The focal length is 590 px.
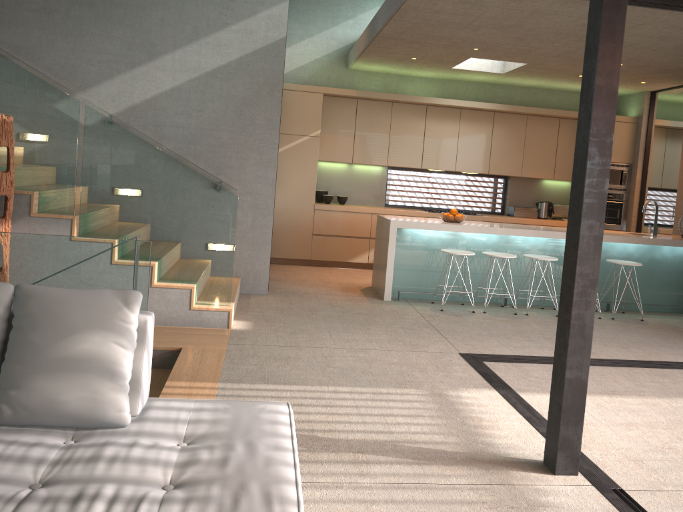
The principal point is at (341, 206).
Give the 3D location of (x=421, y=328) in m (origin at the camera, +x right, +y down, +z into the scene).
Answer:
(0.75, 1.13, 5.46)

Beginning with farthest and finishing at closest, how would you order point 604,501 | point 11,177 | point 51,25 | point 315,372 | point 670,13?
point 51,25, point 670,13, point 11,177, point 315,372, point 604,501

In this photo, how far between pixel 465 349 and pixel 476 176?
16.5 feet

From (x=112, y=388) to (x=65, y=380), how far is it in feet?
0.53

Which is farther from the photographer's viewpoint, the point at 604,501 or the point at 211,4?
the point at 211,4

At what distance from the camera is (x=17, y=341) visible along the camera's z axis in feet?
6.99

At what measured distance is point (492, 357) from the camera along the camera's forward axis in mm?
4726

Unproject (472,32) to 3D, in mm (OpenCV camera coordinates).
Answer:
(1373, -1825, 6173)

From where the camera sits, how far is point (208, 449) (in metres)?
2.01

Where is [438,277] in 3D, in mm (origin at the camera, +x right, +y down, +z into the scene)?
(1116, 811, 6779)

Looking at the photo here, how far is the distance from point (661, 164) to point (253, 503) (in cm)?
939

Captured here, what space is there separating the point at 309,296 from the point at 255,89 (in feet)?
7.58

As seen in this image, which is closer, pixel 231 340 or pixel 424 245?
pixel 231 340

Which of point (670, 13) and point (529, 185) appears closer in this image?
point (670, 13)

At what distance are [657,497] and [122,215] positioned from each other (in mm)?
4105

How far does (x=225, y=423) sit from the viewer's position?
7.34ft

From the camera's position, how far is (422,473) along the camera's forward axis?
2.77 meters

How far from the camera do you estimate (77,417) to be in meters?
2.09

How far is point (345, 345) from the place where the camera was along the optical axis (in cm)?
472

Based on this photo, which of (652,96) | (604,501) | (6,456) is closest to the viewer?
(6,456)

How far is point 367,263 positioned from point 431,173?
191 cm

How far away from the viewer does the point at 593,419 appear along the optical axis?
12.0ft

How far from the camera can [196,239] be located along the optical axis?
4947mm
